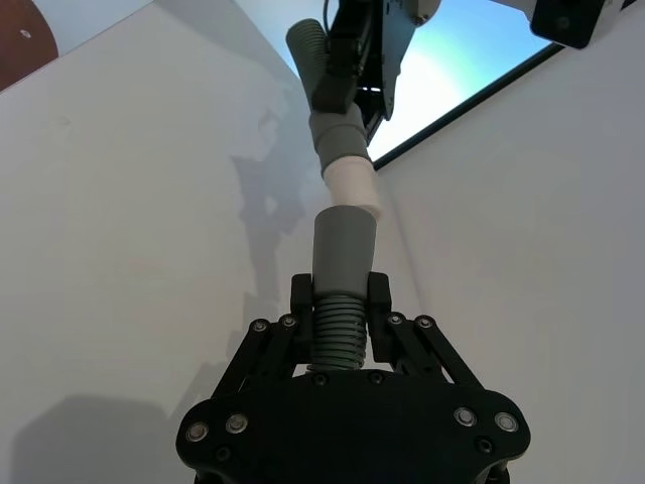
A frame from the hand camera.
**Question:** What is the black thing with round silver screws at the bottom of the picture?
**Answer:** A robot gripper

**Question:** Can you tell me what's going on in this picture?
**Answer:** Two black grippers hold grey ribbed tube fittings, with a short white tube between them, over a pale surface with a bright bluish panel at the top right.

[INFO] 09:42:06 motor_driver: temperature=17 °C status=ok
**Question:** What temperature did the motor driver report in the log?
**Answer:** The motor driver reported a temperature of 17 °C.

**Question:** Tell me how far it is between the smooth open cuff located at (343, 249) and the ribs located at (338, 334). In inches, please.
**Answer:** Around 1.4 in.

**Question:** Which is the closer of the two, pixel (509, 114) or the ribs located at (338, 334)?
**Answer:** The ribs located at (338, 334).

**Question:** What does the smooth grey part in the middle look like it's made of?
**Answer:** It looks like it's made of plastic.

